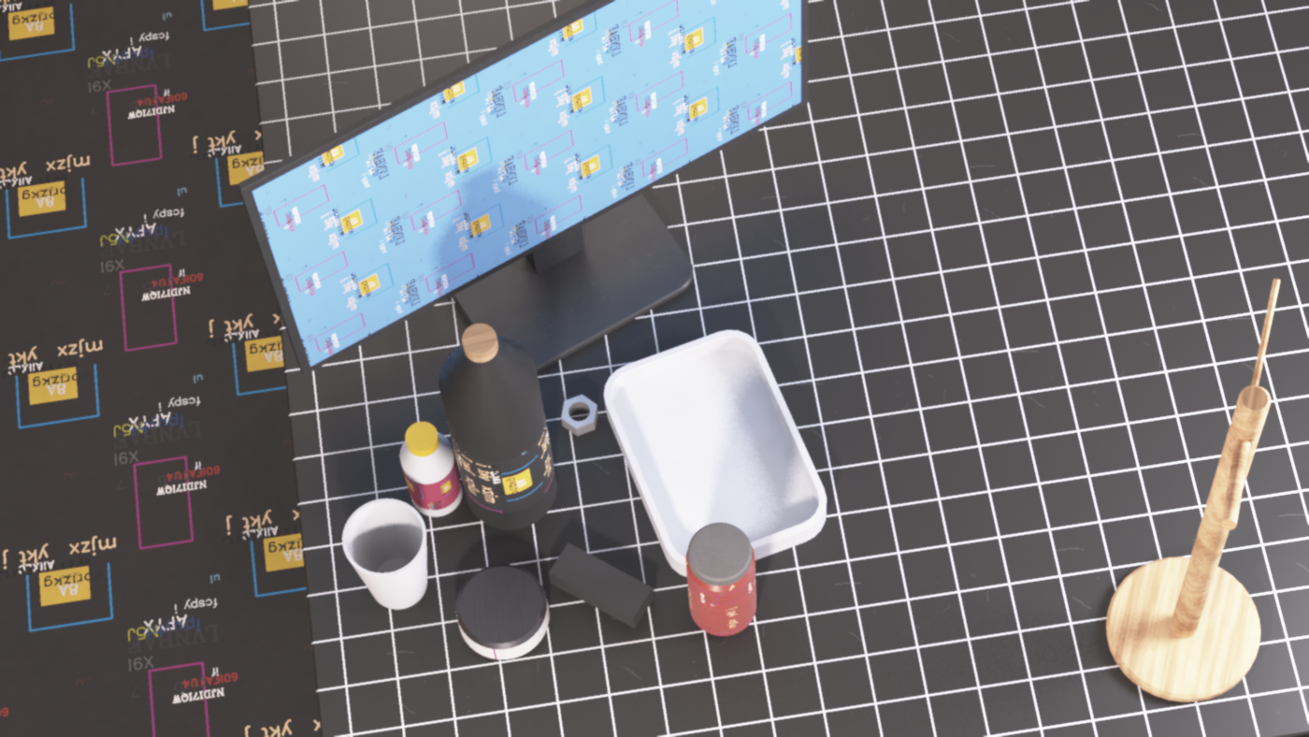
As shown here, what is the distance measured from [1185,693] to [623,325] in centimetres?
65.0

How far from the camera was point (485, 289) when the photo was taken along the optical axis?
2.89 metres

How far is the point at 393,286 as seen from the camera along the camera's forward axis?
2740 mm

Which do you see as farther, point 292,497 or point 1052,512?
point 292,497

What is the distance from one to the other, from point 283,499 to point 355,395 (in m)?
0.92

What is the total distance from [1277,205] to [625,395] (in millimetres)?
677

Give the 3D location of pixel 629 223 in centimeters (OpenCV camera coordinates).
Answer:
(-2.5, -14.5, 291.7)

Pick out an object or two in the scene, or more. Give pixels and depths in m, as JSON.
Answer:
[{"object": "can", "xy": [502, 612], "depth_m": 2.708}, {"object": "monitor", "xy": [525, 178], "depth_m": 2.711}]

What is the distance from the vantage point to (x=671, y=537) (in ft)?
9.09

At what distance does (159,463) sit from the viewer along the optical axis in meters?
3.78

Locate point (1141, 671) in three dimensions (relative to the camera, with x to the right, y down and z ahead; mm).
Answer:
(445, 277, 2676)

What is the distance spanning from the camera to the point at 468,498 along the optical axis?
9.077ft

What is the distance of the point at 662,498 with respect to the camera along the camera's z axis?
9.145 feet

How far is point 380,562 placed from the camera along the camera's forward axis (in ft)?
9.07

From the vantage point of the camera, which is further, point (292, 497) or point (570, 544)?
point (292, 497)

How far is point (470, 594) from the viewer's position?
2718 millimetres

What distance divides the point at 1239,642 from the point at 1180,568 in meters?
0.09
